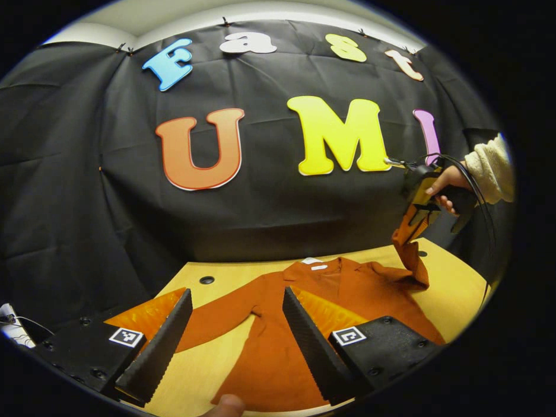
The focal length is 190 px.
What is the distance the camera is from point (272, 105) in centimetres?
50.5

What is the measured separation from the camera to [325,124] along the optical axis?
1.664 ft

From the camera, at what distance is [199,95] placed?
1.626 feet

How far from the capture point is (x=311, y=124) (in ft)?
1.667

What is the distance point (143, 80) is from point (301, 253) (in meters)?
1.012

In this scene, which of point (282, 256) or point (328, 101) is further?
point (282, 256)

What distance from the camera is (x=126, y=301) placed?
1.626 ft

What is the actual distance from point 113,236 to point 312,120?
82.9 cm

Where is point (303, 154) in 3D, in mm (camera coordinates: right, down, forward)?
(78, -175, 527)

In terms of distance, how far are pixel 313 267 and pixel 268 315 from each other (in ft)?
0.850

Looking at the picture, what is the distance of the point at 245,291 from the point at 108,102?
0.955m

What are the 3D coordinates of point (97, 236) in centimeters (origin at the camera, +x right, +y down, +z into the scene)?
(-63.6, 11.3, 44.5)

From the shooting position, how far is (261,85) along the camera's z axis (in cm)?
49.4

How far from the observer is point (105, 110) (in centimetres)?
41.4

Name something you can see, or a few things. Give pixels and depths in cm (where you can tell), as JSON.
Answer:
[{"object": "cream knit sleeve", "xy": [491, 168]}, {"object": "black cloth wall", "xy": [99, 192], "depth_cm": 46.4}]

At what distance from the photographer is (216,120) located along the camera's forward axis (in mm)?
510

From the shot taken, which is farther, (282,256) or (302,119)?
(282,256)
